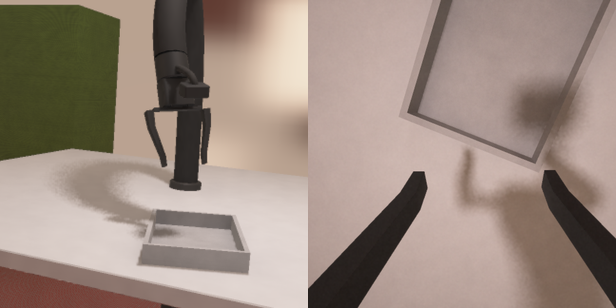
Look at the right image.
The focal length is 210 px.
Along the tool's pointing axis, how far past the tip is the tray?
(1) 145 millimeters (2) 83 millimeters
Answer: (1) 145 millimeters
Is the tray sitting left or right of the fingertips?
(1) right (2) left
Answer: (1) right
